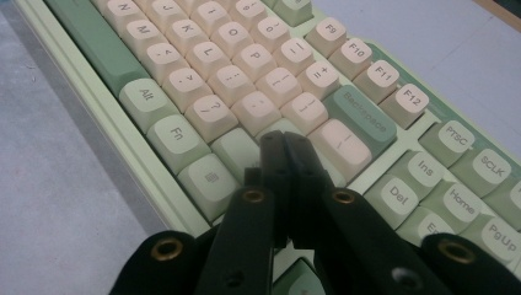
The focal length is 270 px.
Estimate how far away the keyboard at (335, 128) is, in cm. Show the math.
Physical span ≈ 21.2 cm
Edges: (79, 95), (507, 151)
Span in pixels = √((507 - 79)² + (151 - 95)²) = 432 px
Distance = focal length × physical span / span in pixels = 270 × 21.2 / 432 = 13.2 cm
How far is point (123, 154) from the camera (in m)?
0.109
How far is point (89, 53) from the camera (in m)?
0.123
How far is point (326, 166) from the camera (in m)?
0.115
